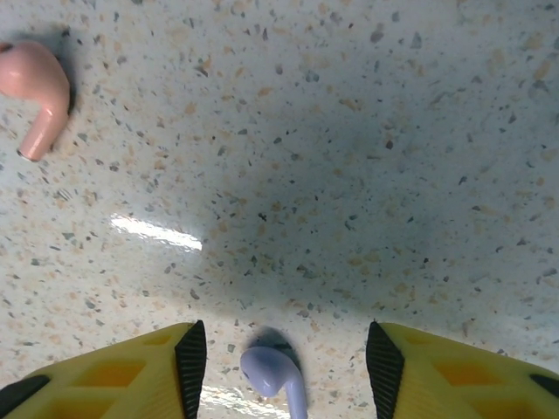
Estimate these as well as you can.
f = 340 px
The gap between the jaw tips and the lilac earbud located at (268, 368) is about 2 cm.
